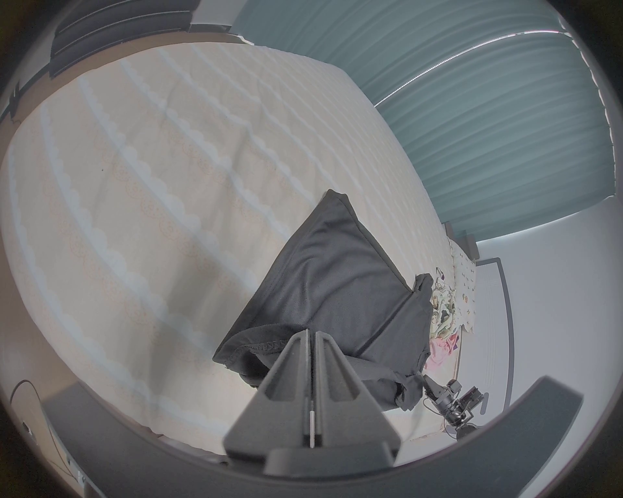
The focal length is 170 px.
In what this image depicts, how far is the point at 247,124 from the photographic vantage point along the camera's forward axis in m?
0.215

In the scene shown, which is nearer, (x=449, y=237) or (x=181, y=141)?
(x=181, y=141)

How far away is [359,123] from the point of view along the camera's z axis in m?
0.528

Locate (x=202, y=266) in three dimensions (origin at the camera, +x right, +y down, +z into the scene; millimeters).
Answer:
(-105, 17, 147)

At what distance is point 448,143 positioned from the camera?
997mm

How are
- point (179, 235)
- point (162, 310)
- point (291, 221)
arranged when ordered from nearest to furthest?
point (162, 310), point (179, 235), point (291, 221)

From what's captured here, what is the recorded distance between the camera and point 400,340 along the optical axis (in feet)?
1.129

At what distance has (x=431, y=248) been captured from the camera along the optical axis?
72.2cm

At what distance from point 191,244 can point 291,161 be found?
7.72 inches

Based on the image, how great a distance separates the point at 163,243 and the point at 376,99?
1642mm

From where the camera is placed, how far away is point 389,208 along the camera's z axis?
46.8 cm

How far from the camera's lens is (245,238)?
0.182 metres

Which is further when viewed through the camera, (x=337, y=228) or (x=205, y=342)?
(x=337, y=228)

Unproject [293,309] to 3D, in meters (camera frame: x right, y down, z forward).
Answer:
(-0.020, 0.071, 0.191)

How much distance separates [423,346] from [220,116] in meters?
0.754

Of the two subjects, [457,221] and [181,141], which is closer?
[181,141]

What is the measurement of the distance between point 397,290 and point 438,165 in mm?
1483

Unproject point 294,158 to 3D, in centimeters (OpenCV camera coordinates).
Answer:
(-2.7, -15.2, 26.1)

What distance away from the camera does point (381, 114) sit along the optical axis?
109.6 centimetres

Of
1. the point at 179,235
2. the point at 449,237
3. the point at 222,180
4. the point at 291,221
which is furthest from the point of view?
the point at 449,237

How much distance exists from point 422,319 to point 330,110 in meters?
0.701

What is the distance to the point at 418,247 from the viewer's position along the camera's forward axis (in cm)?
57.2

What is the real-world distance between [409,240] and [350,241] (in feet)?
1.139
